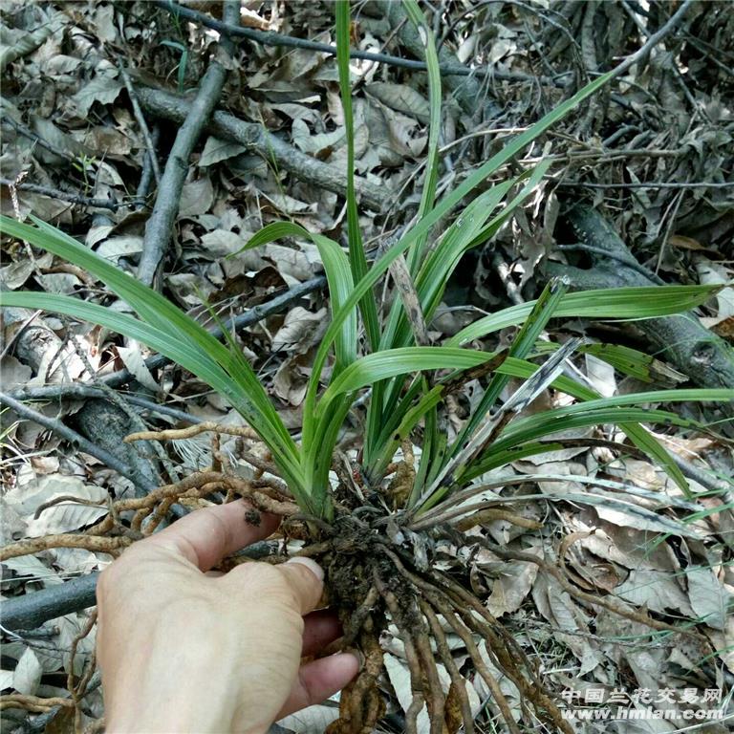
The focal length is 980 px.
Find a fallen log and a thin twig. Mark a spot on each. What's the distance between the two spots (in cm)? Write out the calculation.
Fallen log: at (264, 146), depth ≈ 71.7 cm
Thin twig: at (649, 185), depth ≈ 66.7 cm
Offset across the image ≈ 26.9 cm
Depth offset = 71.7 - 66.7 = 5.0 cm
Distance = √(offset across the image² + depth offset²) = √(26.9² + 5.0²) = 27.4 cm
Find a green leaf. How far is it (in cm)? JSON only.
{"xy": [597, 307], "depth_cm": 41.8}
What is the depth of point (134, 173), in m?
0.737
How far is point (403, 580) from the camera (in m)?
0.440
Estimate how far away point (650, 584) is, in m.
0.570
